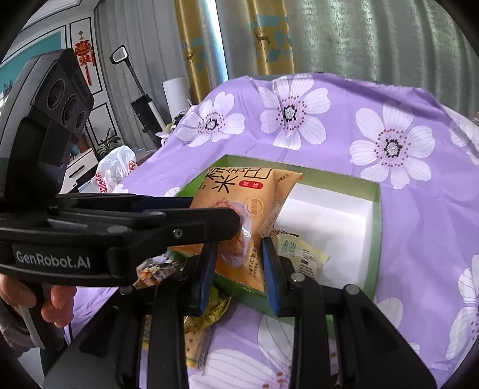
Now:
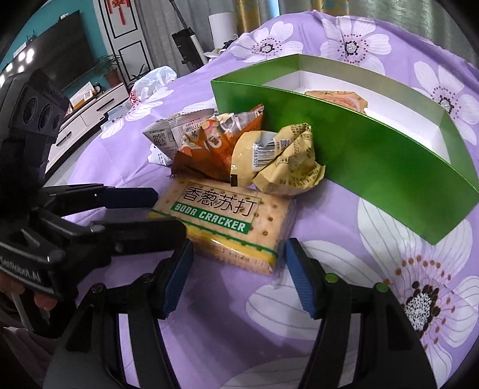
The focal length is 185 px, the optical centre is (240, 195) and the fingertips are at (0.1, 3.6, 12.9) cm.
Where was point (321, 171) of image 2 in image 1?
[226, 304]
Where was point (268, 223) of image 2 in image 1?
[189, 343]
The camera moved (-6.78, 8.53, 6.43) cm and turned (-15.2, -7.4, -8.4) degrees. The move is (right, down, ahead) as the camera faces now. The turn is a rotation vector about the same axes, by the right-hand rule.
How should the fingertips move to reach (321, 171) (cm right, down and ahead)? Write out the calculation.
In image 1: (226, 304)
Lens distortion: too large to triangulate
Estimated depth ≈ 13.3 cm
Right of the camera ≈ 6.3 cm
Down from the camera ≈ -1.9 cm
From the fingertips = (right, down, depth) − fingertips = (6.3, -1.9, 13.3) − (0.1, 3.6, 12.9) = (6.2, -5.5, 0.4) cm
Would the fingertips close on that exact spot? no
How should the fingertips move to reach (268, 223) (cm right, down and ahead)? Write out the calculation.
In image 1: (189, 343)
Lens distortion: too large to triangulate
Estimated depth ≈ 11.5 cm
Right of the camera = (x − centre x) × depth / focal length = (268 − 240) × 11.5 / 185 = 1.7 cm
Down from the camera = (y − centre y) × depth / focal length = (223 − 195) × 11.5 / 185 = 1.7 cm
From the fingertips = (right, down, depth) − fingertips = (1.7, 1.7, 11.5) − (0.1, 3.6, 12.9) = (1.6, -1.9, -1.4) cm
Would the fingertips close on that exact spot? no
